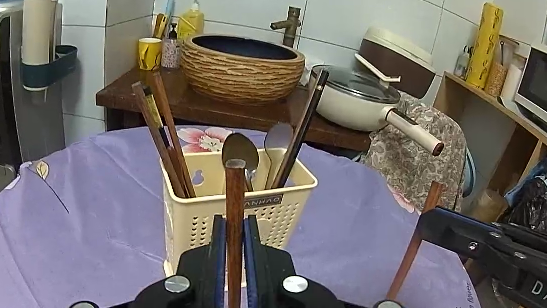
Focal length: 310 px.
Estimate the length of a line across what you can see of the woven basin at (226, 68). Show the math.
True span ~ 33.8 cm
Opposite edges: (182, 59), (298, 81)
Apparent span = sqrt((298 - 182)**2 + (81 - 59)**2) = 118 px
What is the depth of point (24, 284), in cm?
27.1
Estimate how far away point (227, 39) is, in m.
1.05
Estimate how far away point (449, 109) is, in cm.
115.7
